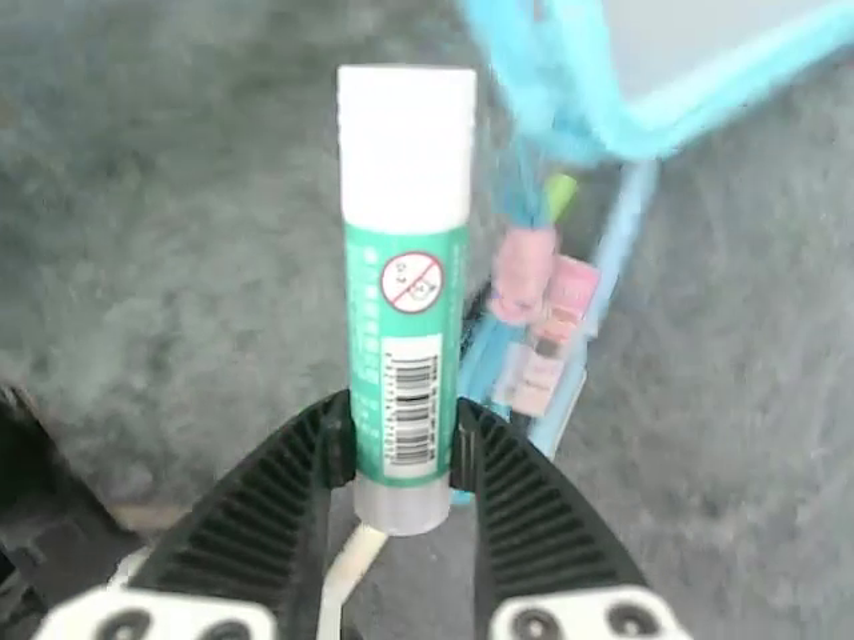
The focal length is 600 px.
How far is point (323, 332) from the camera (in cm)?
22.7
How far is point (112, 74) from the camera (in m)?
0.20
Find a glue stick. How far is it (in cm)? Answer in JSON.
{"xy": [404, 116], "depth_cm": 8.1}
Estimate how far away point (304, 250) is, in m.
0.22
